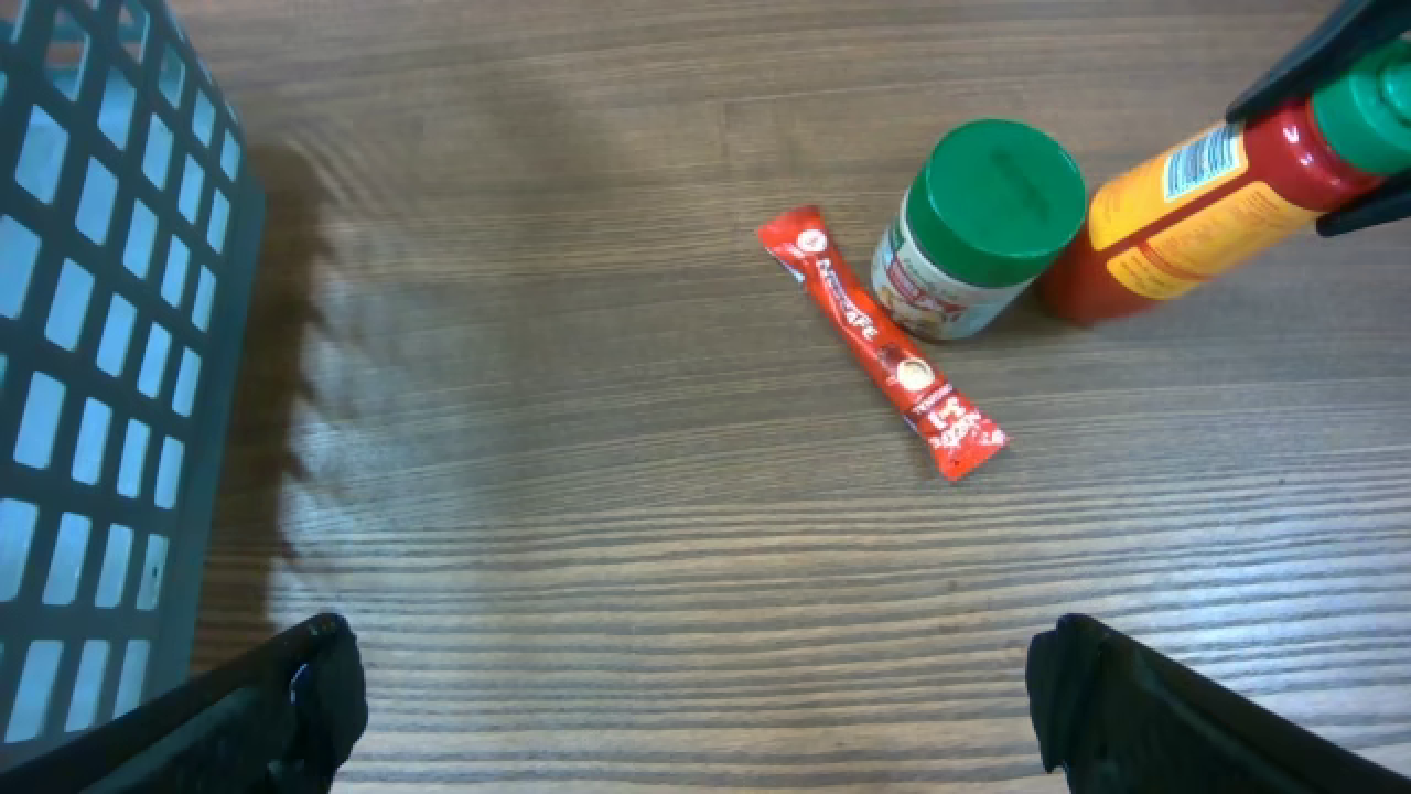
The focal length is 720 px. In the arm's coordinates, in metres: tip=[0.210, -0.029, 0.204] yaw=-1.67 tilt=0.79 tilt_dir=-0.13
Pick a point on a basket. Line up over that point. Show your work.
Basket: at (128, 188)
Spot straight below the gripper: (686, 648)
Offset right in the picture: about -0.194 m
Offset up in the picture: about 0.145 m
Picture right, in the arm's axes = (cos(yaw), sin(yaw)) = (cos(-1.67), sin(-1.67)) = (-0.099, -0.995)
Picture up, in the arm's axes = (-sin(yaw), cos(yaw)) = (0.995, -0.099)
Move = offset right * picture right + offset up * picture up = -0.194 * (-0.099, -0.995) + 0.145 * (0.995, -0.099) = (0.163, 0.179) m
Target = tip + move = (0.210, -0.029) + (0.163, 0.179) = (0.373, 0.150) m
Length of the move = sqrt(0.163^2 + 0.179^2) = 0.242 m
Lined up before moving (within 0.02 m)? 0.242 >= 0.02, so no
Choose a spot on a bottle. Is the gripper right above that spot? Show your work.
Bottle: at (1262, 175)
Spot straight below the gripper: (686, 648)
Offset right in the picture: about 0.201 m
Offset up in the picture: about 0.162 m
Picture right, in the arm's axes = (cos(yaw), sin(yaw)) = (cos(-1.67), sin(-1.67)) = (-0.099, -0.995)
Picture up, in the arm's axes = (-sin(yaw), cos(yaw)) = (0.995, -0.099)
Move = offset right * picture right + offset up * picture up = 0.201 * (-0.099, -0.995) + 0.162 * (0.995, -0.099) = (0.141, -0.216) m
Target = tip + move = (0.210, -0.029) + (0.141, -0.216) = (0.351, -0.245) m
Length of the move = sqrt(0.141^2 + (-0.216)^2) = 0.258 m
Lined up (within 0.02 m)? 0.258 >= 0.02, so no
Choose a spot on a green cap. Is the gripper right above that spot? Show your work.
Green cap: at (997, 199)
Spot straight below the gripper: (686, 648)
Offset right in the picture: about 0.118 m
Offset up in the picture: about 0.169 m
Picture right, in the arm's axes = (cos(yaw), sin(yaw)) = (cos(-1.67), sin(-1.67)) = (-0.099, -0.995)
Picture up, in the arm's axes = (-sin(yaw), cos(yaw)) = (0.995, -0.099)
Move = offset right * picture right + offset up * picture up = 0.118 * (-0.099, -0.995) + 0.169 * (0.995, -0.099) = (0.156, -0.134) m
Target = tip + move = (0.210, -0.029) + (0.156, -0.134) = (0.366, -0.163) m
Length of the move = sqrt(0.156^2 + (-0.134)^2) = 0.206 m
Lined up (within 0.02 m)? 0.206 >= 0.02, so no
